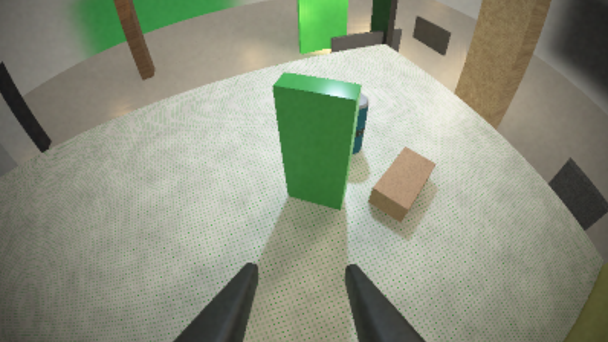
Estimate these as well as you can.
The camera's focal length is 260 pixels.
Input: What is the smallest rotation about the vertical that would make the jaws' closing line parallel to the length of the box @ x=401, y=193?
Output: 49°
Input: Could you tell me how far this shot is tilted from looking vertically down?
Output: 38°
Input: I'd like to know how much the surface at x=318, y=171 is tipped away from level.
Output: 90°
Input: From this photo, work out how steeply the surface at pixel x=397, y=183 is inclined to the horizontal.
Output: 0°
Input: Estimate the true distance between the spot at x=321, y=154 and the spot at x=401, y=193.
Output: 17 cm
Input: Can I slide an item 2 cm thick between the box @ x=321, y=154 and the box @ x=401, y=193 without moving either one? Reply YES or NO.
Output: YES
